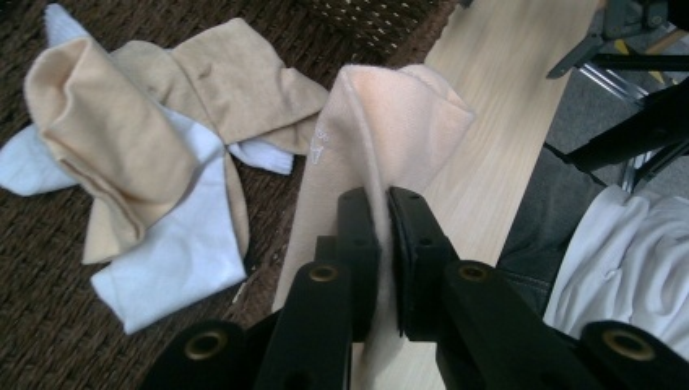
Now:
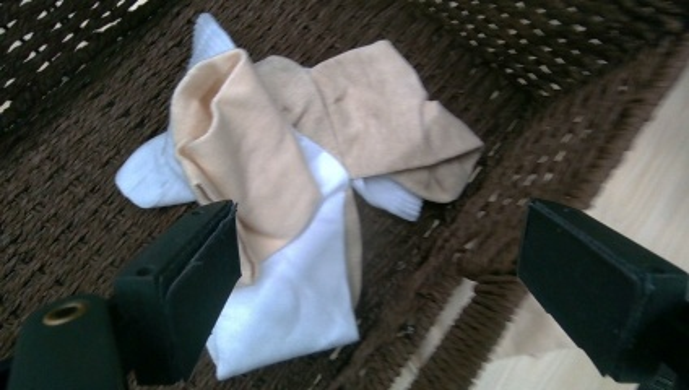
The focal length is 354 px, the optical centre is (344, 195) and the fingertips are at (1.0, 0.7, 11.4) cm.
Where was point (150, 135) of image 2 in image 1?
[20, 128]
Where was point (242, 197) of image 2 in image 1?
[117, 170]
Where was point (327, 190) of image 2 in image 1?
[203, 157]
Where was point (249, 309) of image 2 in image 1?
[145, 268]
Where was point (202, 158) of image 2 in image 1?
[64, 137]
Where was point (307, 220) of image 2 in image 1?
[188, 184]
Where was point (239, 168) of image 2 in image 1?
[107, 144]
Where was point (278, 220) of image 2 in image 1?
[158, 187]
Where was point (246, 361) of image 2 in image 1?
[150, 313]
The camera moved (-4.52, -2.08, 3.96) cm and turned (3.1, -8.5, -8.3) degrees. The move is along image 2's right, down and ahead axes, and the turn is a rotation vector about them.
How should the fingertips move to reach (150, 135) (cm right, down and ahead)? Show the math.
Same point in image 1: (20, 128)
Lens distortion: small
Corrected for the turn = (20, 128) rotated by (-3.1, 8.5, 8.3) degrees = (118, 117)
Parallax in x = 118 - 150 = -32 px
Pixels from centre = 118 - 344 = -226 px
Depth = (focal length × move right - pixels from centre × move ahead) / parallax = (354 × (-4.52) - (-226) × 3.96) / (-32) = (-1600.08 - (-894.96)) / (-32) = -705.12 / (-32) = 22.0 cm
Right of the camera = (x - centre x) × depth / focal length = (150 - 344) × 22.0 / 354 = -12.1 cm
Down from the camera = (y - centre y) × depth / focal length = (135 - 195) × 22.0 / 354 = -3.7 cm
Offset = (right, down, depth) - fingertips = (-12.1, -3.7, 22.0) - (1.0, 0.7, 11.4) = (-13.1, -4.4, 10.6) cm
Between the fingers? no
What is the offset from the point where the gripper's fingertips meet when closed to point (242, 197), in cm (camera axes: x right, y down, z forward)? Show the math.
Same point in image 1: (117, 170)
Lens distortion: small
Corrected for the turn = (117, 170) rotated by (-3.1, 8.5, 8.3) degrees = (190, 164)
Parallax in x = 190 - 242 = -52 px
Pixels from centre = 190 - 344 = -154 px
Depth = (focal length × move right - pixels from centre × move ahead) / parallax = (354 × (-4.52) - (-154) × 3.96) / (-52) = (-1600.08 - (-609.84)) / (-52) = -990.24 / (-52) = 19.0 cm
Right of the camera = (x - centre x) × depth / focal length = (242 - 344) × 19.0 / 354 = -5.5 cm
Down from the camera = (y - centre y) × depth / focal length = (197 - 195) × 19.0 / 354 = 0.1 cm
Offset = (right, down, depth) - fingertips = (-5.5, 0.1, 19.0) - (1.0, 0.7, 11.4) = (-6.5, -0.6, 7.6) cm
Between the fingers? no
